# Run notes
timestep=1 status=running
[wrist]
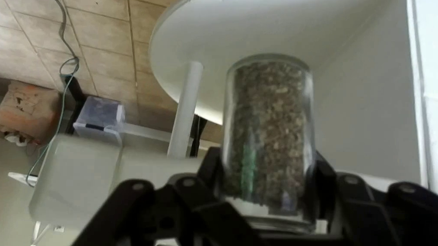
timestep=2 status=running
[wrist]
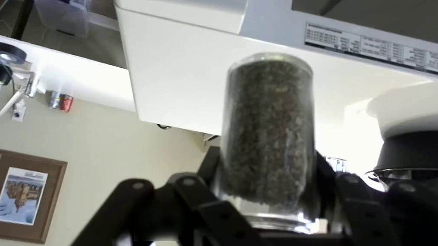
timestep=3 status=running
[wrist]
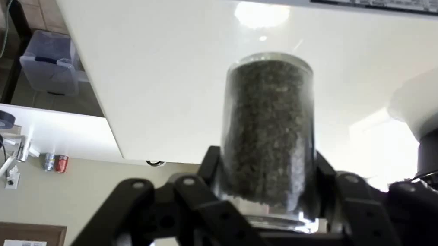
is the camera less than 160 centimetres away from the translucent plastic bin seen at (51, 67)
No

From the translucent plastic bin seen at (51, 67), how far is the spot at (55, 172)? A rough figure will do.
77 centimetres

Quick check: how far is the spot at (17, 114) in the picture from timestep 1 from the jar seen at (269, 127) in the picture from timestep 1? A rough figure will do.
267 centimetres

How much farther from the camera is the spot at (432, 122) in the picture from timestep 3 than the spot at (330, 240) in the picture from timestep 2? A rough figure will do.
25 centimetres

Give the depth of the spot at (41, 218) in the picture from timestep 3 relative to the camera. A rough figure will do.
216 centimetres

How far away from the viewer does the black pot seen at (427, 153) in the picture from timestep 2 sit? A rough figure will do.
39 centimetres

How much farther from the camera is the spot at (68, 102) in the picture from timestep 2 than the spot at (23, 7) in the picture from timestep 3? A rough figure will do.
34 centimetres

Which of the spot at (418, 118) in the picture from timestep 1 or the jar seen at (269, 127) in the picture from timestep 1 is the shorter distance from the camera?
The jar seen at (269, 127) in the picture from timestep 1

